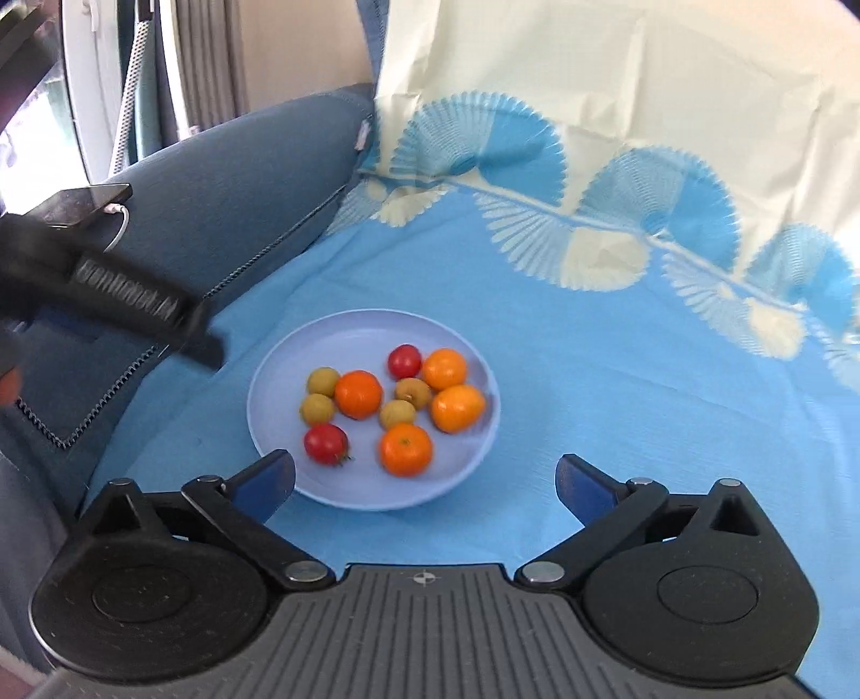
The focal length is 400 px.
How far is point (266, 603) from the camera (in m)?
0.048
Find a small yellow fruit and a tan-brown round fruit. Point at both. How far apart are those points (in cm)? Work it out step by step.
Small yellow fruit: at (395, 411), depth ≈ 28.8 cm
Tan-brown round fruit: at (413, 391), depth ≈ 30.6 cm
Difference in the image plane ≈ 1.8 cm
Depth difference = 30.6 − 28.8 = 1.8 cm
Straight-line distance = √(difference in the image plane² + depth difference²) = √(1.8² + 1.8²) = 2.5 cm
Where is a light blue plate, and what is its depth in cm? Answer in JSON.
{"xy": [348, 341], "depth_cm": 35.6}
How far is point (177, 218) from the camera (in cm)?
30.3
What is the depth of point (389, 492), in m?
0.262
